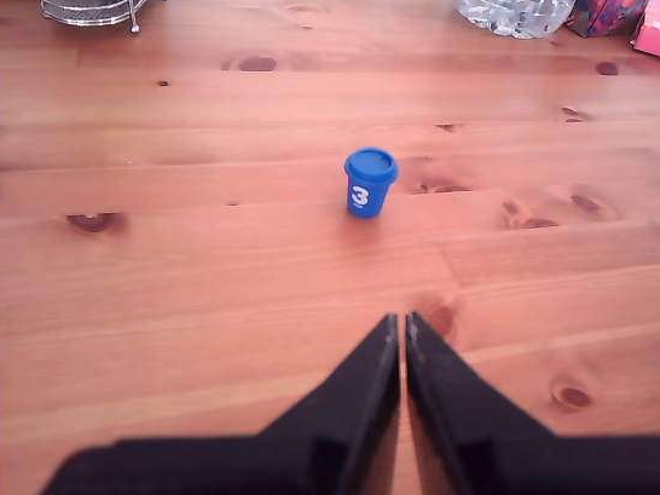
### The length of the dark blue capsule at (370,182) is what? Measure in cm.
Somewhere around 4.6 centimeters.

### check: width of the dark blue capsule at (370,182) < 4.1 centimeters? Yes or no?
Yes.

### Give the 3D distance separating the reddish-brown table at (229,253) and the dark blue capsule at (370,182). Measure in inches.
It comes to 3.6 inches.

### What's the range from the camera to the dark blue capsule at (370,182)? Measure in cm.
Maybe 32.4 centimeters.

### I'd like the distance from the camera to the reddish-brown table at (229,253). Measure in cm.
Roughly 31.6 centimeters from the viewpoint.

